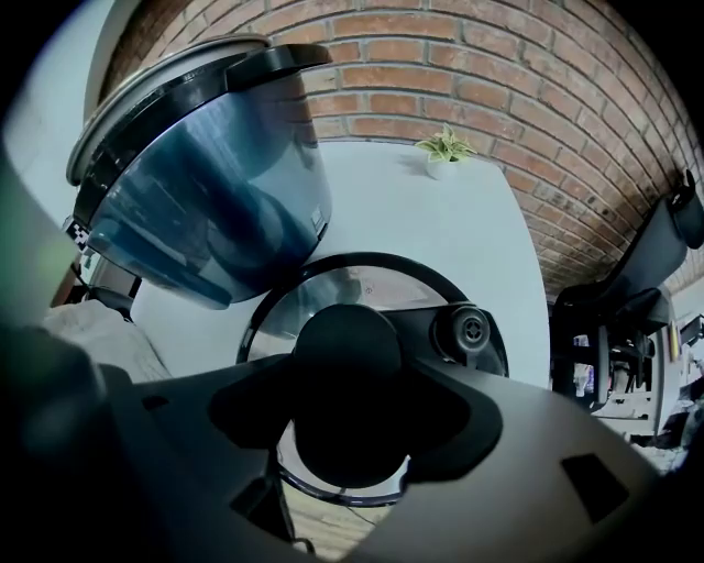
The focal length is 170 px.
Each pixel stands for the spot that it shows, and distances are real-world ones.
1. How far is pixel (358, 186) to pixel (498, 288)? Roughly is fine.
255 millimeters
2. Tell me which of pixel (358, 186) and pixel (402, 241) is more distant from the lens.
Pixel (358, 186)
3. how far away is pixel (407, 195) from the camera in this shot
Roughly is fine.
240 millimeters
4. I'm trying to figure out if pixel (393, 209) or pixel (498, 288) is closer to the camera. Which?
Pixel (498, 288)
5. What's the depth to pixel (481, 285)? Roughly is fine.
167 millimeters
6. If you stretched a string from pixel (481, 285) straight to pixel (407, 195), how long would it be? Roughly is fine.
169 millimeters
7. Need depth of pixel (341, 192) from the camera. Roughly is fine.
255 millimeters
